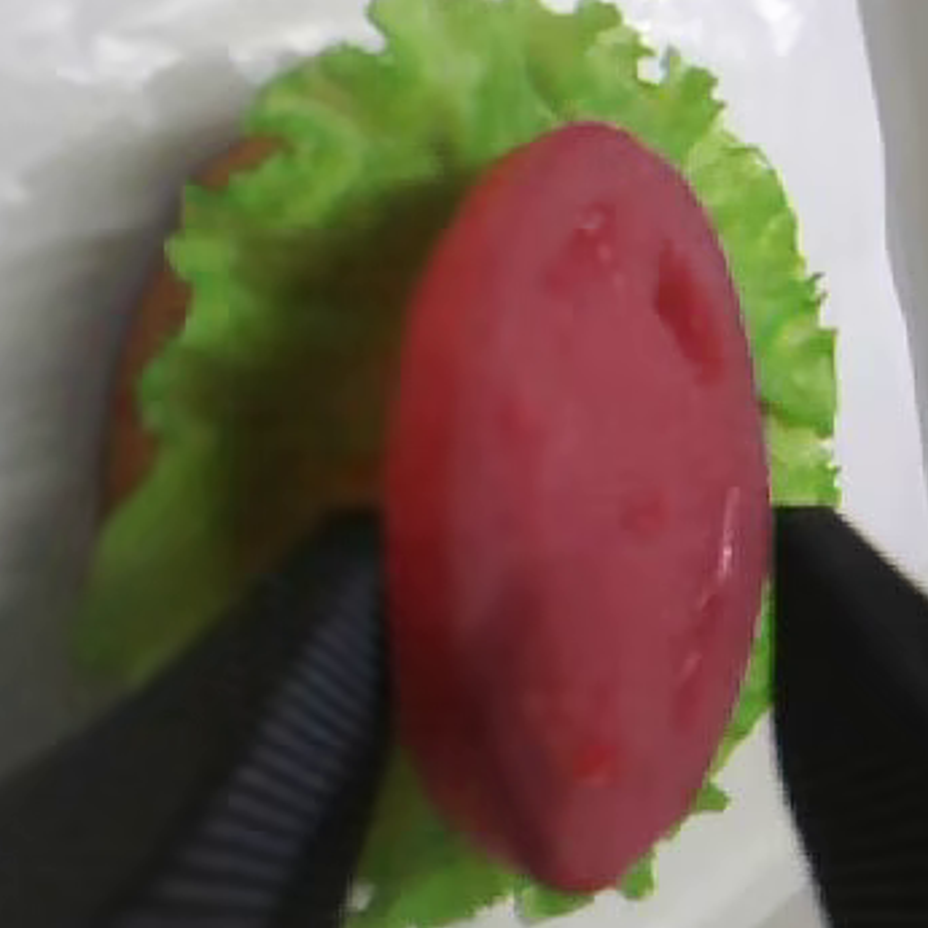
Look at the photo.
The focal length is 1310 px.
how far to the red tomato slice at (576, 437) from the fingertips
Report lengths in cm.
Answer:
1.6 centimetres
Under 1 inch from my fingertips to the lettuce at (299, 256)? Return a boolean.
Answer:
false
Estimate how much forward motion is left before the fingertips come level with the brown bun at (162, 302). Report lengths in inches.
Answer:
1.1 inches
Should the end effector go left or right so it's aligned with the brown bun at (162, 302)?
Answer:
left
